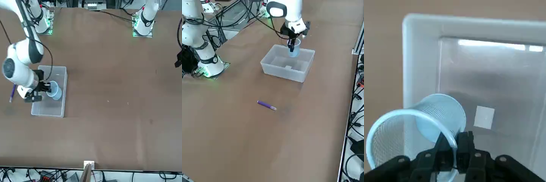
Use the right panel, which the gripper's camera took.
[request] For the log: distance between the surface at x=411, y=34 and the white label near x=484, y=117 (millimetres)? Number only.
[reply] 198
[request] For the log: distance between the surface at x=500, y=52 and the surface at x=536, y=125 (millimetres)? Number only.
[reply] 159
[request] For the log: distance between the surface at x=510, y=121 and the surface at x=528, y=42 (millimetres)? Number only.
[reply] 151
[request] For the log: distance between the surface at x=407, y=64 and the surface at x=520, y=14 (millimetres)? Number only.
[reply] 205
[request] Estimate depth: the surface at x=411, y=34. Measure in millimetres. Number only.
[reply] 202
